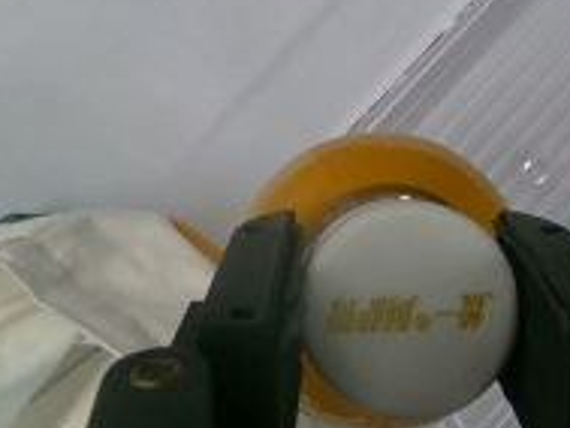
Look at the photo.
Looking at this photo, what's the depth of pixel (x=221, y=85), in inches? ~12.6 inches.
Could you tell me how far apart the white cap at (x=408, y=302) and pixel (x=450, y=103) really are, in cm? ~24.8 centimetres.
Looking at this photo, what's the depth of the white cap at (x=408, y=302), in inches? ~3.5 inches.
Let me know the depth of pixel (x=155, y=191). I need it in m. ~0.321 metres.
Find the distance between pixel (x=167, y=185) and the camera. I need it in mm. ~321 millimetres.
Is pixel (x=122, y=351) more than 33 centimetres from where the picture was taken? No.
